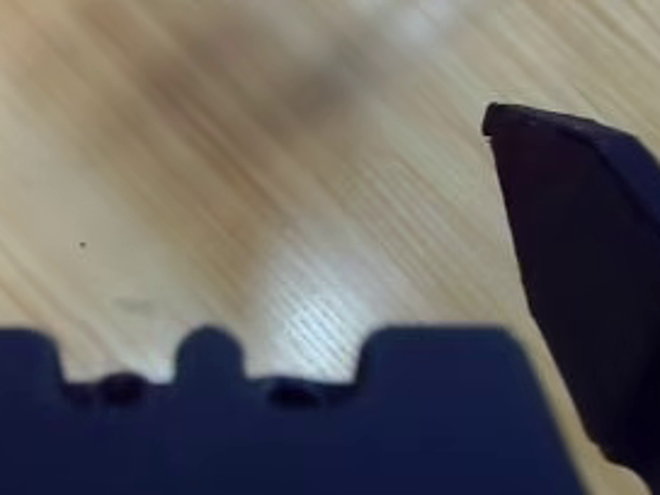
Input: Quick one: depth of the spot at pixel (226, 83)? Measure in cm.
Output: About 24.2 cm.
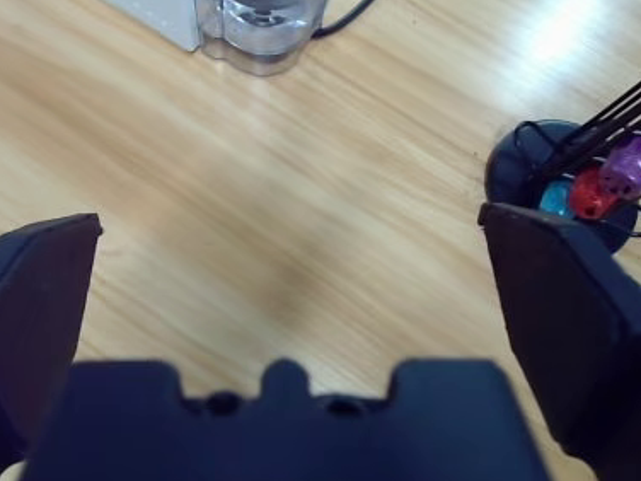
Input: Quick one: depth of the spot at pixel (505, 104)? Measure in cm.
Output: About 40.5 cm.
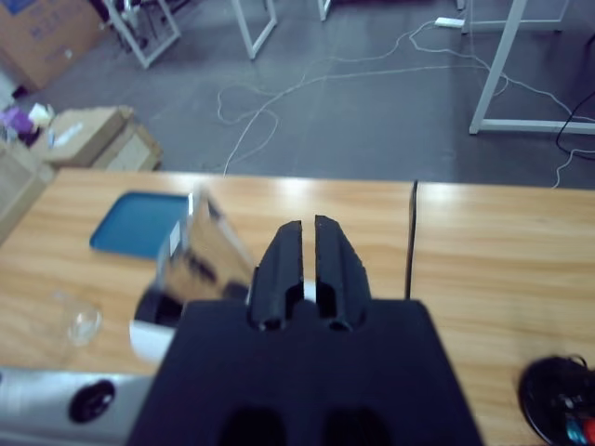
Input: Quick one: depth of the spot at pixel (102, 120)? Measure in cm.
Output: About 124.3 cm.
